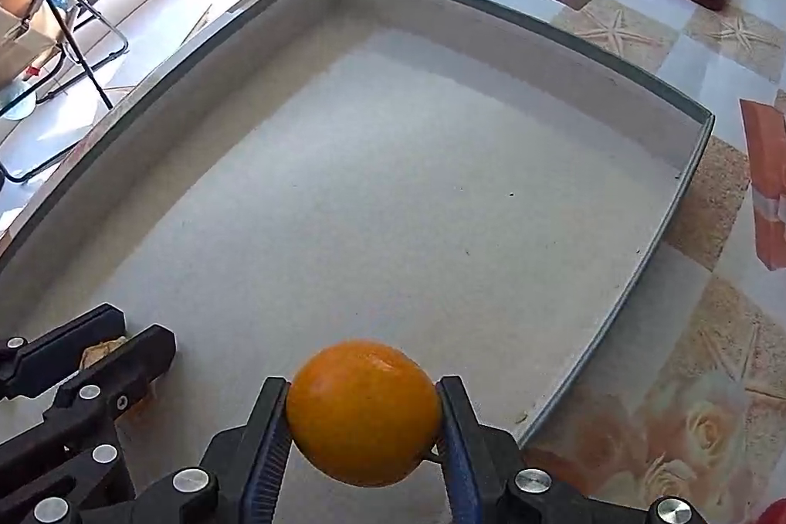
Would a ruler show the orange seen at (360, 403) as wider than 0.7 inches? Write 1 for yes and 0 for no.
1
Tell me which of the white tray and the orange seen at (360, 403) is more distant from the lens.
the white tray
